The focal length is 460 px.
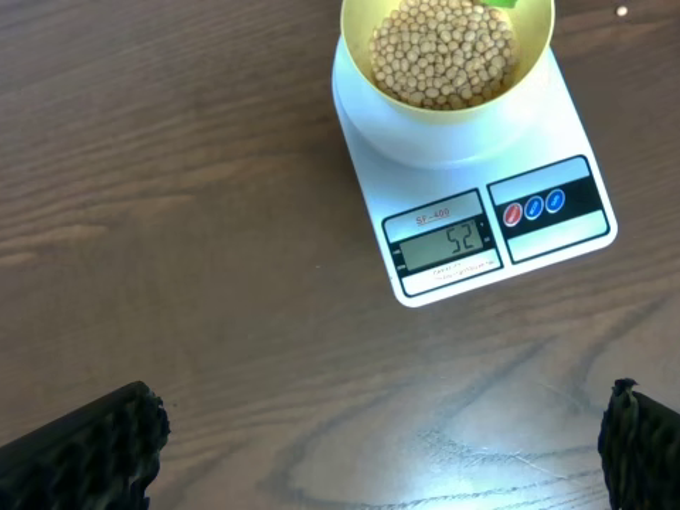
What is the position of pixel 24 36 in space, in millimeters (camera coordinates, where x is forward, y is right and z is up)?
(412, -262, 184)

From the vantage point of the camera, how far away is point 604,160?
0.303 metres

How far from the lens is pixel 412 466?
0.301 metres

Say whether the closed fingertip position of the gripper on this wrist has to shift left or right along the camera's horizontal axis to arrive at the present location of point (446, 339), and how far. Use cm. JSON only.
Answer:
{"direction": "right", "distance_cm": 6.4}

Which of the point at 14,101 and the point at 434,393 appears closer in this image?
the point at 434,393

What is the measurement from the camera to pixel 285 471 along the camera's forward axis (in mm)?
317

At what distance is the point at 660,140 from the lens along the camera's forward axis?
0.297m

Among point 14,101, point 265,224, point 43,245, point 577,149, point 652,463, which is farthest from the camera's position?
point 14,101

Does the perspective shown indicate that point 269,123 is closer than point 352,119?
No

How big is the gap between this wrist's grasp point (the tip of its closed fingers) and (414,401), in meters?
0.225

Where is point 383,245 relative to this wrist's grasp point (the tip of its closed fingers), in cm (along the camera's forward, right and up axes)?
(21.0, 2.0, 4.0)

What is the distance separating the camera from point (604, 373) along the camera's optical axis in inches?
11.18

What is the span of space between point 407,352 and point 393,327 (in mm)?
19

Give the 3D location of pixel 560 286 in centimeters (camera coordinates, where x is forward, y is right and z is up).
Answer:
(29.7, 14.9, -2.2)

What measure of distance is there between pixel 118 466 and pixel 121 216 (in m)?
0.318

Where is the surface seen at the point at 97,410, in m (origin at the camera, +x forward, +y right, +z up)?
(0.086, -0.043, -0.027)

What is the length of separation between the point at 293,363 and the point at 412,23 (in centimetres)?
24.0

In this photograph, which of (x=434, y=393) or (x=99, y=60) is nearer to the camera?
(x=434, y=393)

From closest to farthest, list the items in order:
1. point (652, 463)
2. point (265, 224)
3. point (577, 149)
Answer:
point (652, 463), point (577, 149), point (265, 224)

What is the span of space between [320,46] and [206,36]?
95 mm

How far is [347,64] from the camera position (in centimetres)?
28.9

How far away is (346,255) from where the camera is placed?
0.330 m

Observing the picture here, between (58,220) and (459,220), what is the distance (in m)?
0.307

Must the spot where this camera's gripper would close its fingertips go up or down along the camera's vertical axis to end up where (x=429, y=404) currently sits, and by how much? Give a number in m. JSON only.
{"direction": "down", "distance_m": 0.066}

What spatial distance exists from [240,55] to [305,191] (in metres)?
0.125

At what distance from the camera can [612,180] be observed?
0.983 feet

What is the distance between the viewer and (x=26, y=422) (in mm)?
360
